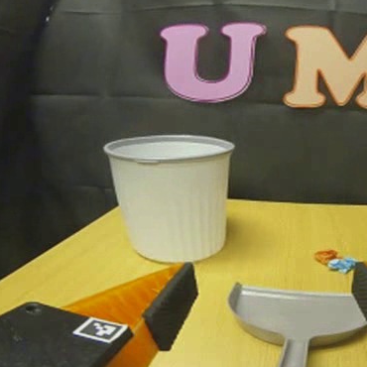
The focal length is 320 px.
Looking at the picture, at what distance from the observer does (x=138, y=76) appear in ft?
2.386

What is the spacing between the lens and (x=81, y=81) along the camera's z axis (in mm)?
772

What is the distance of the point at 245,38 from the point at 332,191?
0.453 meters

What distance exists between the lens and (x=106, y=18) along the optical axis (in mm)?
716

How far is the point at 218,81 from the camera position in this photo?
679 mm

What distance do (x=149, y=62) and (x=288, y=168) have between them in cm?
44.1

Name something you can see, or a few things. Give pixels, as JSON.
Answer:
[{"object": "white garbage bin", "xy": [168, 200]}, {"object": "grey dustpan", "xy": [293, 318]}]

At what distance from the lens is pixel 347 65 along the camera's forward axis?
23.06 inches

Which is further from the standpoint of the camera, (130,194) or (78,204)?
(78,204)

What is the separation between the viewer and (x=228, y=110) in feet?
2.259

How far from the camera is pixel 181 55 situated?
68.7 cm

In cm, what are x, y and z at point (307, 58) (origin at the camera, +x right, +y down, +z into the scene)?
(26.2, -31.3, 60.9)

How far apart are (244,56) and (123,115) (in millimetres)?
332

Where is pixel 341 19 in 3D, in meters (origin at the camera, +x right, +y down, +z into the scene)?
(0.337, -0.423, 0.559)

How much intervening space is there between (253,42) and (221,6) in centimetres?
13.4

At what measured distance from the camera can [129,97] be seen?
74.7 cm

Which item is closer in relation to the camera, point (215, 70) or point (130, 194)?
point (130, 194)
